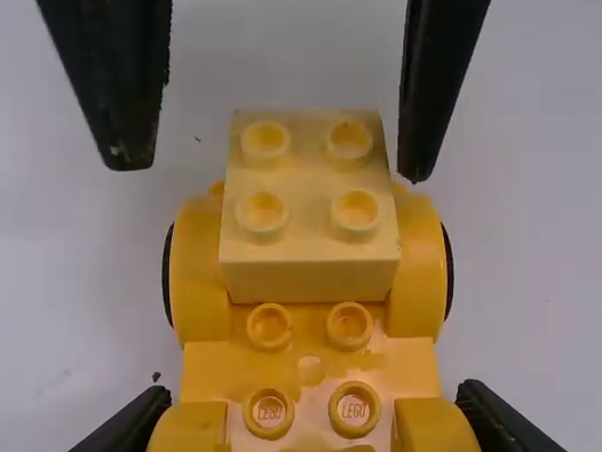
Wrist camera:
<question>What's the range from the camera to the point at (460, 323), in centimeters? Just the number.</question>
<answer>11.4</answer>
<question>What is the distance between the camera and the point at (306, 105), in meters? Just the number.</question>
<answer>0.155</answer>
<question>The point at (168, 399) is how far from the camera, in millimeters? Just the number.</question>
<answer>89</answer>
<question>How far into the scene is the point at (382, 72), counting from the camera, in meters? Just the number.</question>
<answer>0.164</answer>
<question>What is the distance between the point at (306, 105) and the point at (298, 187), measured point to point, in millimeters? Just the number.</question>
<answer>77</answer>
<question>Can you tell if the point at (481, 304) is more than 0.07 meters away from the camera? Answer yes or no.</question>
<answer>yes</answer>
